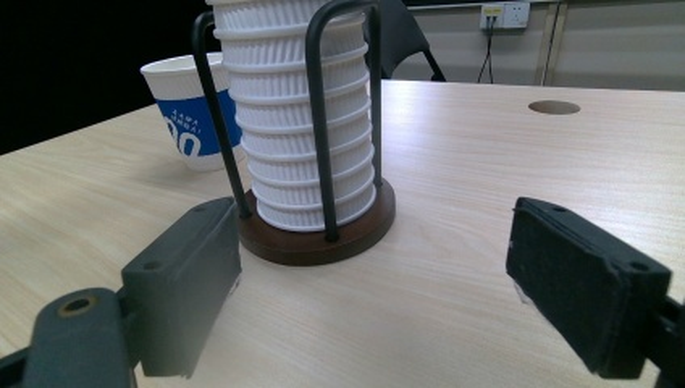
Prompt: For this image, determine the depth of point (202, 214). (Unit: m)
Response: The distance from the camera to point (202, 214) is 0.09 meters.

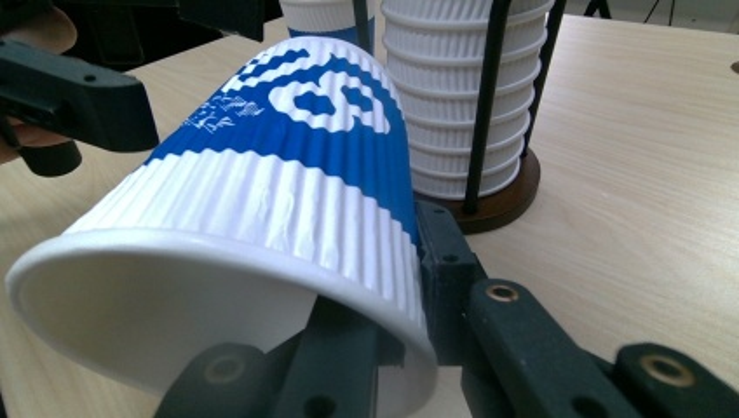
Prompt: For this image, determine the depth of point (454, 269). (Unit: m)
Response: The distance from the camera to point (454, 269) is 0.07 meters.

